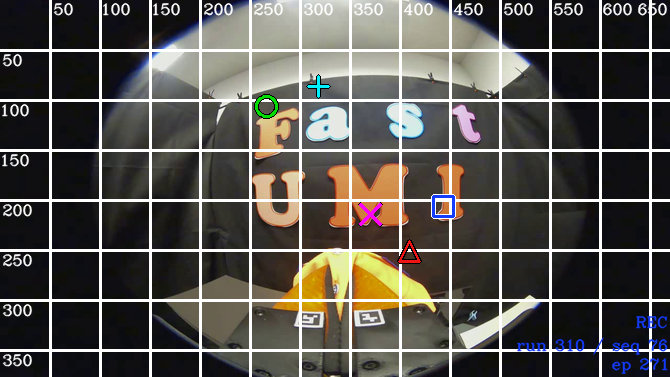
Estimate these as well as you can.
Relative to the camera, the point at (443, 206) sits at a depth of 727 mm.
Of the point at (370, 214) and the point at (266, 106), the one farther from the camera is the point at (266, 106).
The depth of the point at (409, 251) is 741 mm.
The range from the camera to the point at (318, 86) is 882 mm.
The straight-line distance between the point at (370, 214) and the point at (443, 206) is 379 mm.
